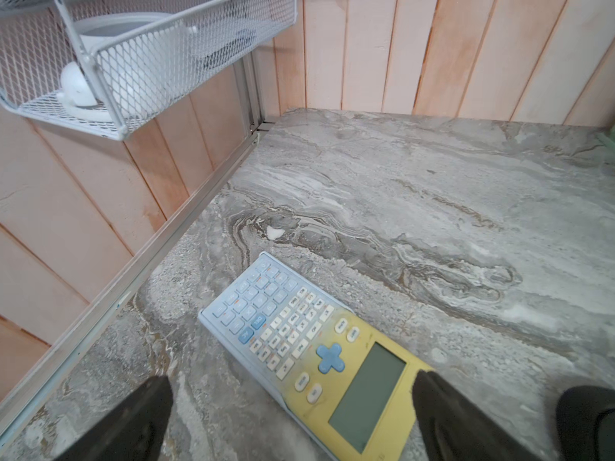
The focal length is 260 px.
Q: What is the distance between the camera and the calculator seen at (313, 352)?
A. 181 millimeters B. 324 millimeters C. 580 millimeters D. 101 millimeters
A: A. 181 millimeters
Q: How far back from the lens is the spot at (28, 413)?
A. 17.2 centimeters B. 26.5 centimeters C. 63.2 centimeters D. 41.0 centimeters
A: A. 17.2 centimeters
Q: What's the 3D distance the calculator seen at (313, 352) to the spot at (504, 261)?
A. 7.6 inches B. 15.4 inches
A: A. 7.6 inches
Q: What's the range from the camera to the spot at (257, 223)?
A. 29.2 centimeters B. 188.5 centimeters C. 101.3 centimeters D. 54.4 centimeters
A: A. 29.2 centimeters
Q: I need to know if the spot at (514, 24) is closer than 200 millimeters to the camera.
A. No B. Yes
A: A. No
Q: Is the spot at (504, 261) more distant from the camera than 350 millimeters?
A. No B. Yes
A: A. No
